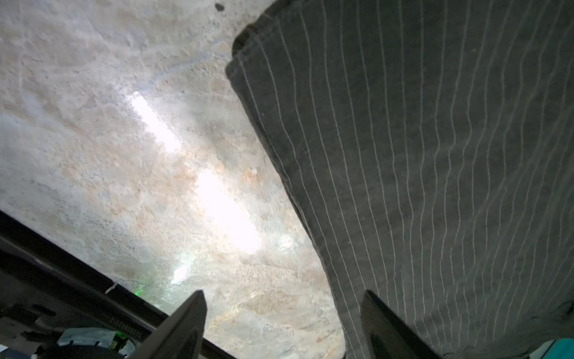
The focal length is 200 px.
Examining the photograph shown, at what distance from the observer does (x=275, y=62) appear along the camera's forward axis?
0.108m

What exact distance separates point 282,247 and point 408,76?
147 millimetres

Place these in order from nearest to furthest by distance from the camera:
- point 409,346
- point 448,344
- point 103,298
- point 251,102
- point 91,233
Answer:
1. point 409,346
2. point 251,102
3. point 91,233
4. point 103,298
5. point 448,344

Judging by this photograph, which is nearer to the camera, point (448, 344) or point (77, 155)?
point (77, 155)

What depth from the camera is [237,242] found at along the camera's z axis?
165mm

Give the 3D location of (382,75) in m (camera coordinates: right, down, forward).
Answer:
(0.060, -0.061, 0.120)

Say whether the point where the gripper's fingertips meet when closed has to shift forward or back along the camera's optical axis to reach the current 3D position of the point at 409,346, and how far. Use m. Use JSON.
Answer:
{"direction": "back", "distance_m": 0.032}

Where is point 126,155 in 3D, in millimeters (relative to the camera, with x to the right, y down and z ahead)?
(-93, -16, 120)

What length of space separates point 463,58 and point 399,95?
4.3 cm

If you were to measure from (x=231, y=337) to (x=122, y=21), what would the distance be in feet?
0.880

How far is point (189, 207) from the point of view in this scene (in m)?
0.143

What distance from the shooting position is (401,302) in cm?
24.7

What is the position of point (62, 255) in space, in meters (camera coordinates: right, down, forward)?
(-0.158, 0.047, 0.143)

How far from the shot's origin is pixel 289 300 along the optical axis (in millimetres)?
213

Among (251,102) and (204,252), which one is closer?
(251,102)

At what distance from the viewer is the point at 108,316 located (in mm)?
171

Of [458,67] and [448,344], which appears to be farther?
[448,344]

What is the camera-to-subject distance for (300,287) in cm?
20.6

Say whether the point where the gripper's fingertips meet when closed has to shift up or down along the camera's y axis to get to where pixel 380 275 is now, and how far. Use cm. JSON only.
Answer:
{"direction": "down", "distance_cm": 3.9}

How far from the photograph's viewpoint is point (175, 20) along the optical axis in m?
0.097

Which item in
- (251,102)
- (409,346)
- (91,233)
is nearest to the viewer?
(409,346)

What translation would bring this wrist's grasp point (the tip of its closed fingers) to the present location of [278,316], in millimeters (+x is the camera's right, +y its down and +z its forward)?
(-4, 85, 128)

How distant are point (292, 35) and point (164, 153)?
0.316ft

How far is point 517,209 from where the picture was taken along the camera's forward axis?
0.204m

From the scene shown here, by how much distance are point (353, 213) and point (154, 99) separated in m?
0.155

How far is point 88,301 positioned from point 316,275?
19.5 cm

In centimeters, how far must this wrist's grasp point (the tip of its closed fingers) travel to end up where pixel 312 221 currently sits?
7.3
